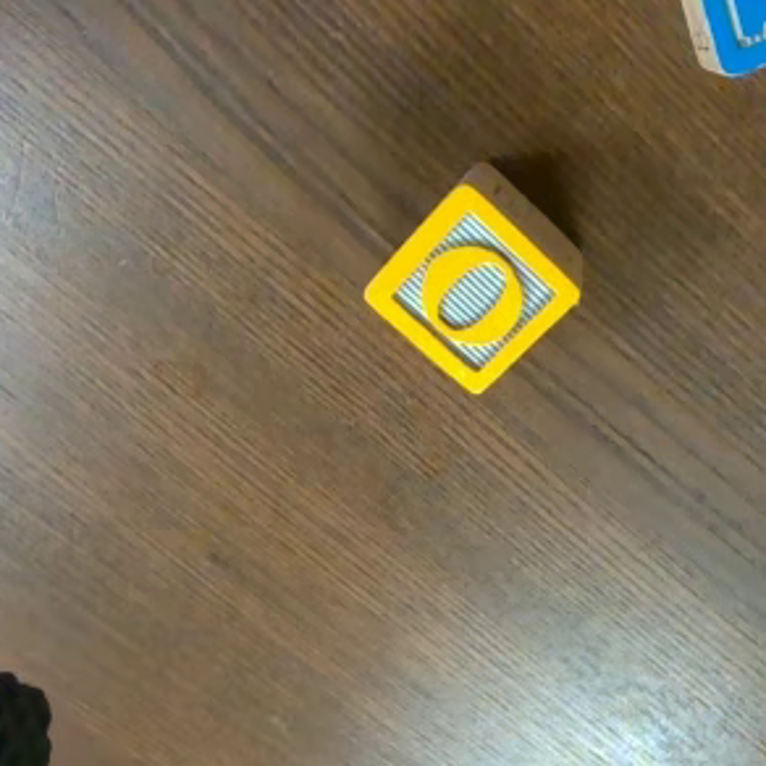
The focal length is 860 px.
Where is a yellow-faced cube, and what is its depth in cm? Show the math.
Position in the image: (473, 287)
Edge pixels: (419, 225), (538, 336)
Apparent span = sqrt((538 - 419)**2 + (336 - 225)**2) = 163 px
Physical span ~ 3.0 cm
Depth = focal length * physical span / apparent span = 860 * 3.0 / 163 = 15.8 cm
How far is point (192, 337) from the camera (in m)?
0.21
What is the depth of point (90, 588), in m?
0.24
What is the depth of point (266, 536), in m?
0.23
